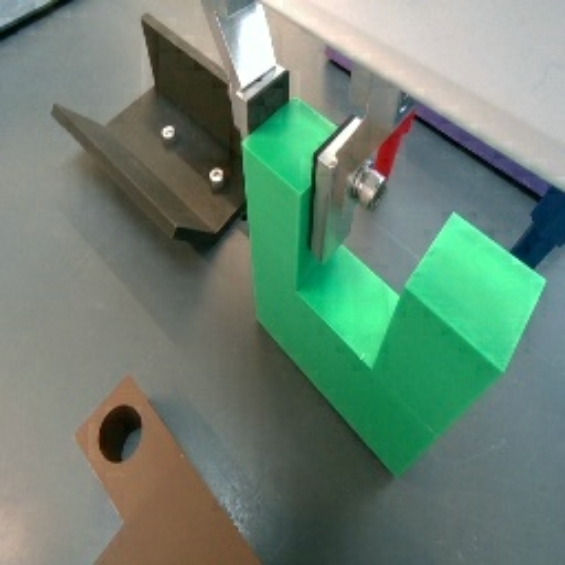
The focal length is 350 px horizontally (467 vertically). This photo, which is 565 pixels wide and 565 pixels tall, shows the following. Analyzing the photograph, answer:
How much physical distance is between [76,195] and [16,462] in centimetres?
13.6

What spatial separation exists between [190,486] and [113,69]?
0.310 metres

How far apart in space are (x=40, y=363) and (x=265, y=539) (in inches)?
5.74

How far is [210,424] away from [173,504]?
10.8cm

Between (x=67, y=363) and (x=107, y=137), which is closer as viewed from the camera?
(x=67, y=363)

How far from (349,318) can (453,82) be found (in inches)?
3.61

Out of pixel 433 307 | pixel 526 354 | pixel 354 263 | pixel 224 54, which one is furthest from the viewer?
pixel 526 354

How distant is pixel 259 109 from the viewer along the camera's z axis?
131 millimetres

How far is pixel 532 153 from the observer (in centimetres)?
6.1

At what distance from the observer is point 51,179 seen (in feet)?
0.821

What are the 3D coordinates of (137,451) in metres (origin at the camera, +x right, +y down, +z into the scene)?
(-0.061, 0.056, 0.151)

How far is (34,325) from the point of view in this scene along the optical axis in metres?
0.205

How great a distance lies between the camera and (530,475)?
0.180m

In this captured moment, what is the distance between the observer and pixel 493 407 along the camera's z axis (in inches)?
7.62

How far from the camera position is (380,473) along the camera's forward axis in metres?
0.178

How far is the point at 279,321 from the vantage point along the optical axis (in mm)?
188

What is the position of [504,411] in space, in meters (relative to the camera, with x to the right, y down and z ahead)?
(0.129, 0.055, 0.193)

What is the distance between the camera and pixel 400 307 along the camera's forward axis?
109 millimetres

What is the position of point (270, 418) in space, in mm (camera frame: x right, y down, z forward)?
(-3, 56, 188)

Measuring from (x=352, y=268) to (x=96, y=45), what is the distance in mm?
302

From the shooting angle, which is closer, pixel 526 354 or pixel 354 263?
pixel 354 263

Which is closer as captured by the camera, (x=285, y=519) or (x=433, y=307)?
(x=433, y=307)

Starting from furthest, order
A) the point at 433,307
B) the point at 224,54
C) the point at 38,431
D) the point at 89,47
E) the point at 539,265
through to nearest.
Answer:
the point at 89,47 > the point at 539,265 > the point at 38,431 > the point at 224,54 > the point at 433,307
